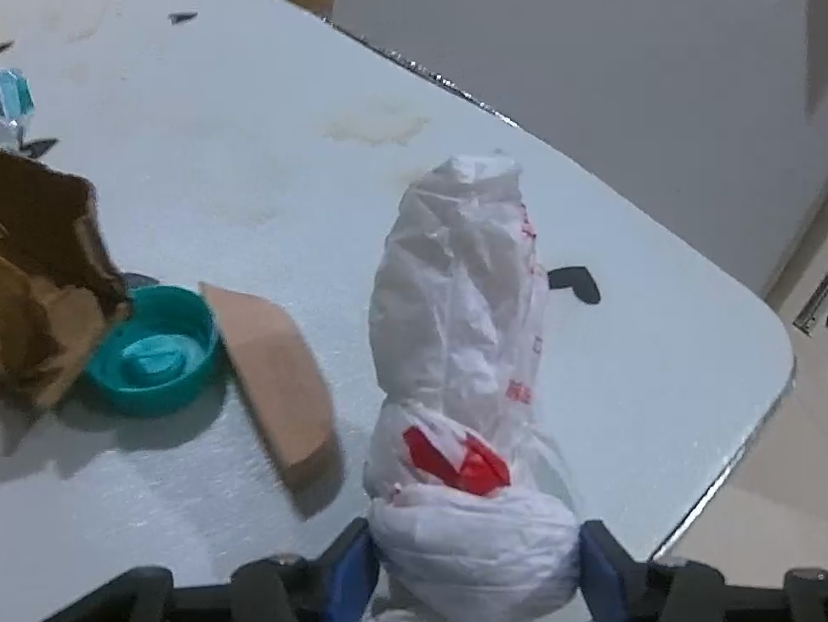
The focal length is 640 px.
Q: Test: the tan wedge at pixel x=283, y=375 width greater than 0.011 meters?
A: yes
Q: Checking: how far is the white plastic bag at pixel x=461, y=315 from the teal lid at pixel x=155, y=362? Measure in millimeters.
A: Close to 127 millimeters.
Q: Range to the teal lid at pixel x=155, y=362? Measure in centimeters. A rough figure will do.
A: 20 centimeters, roughly.
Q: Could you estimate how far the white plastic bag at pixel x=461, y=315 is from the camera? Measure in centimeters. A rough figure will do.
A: Depth: 14 centimeters.
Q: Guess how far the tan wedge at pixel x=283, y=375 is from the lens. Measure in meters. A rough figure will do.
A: That's 0.20 meters.
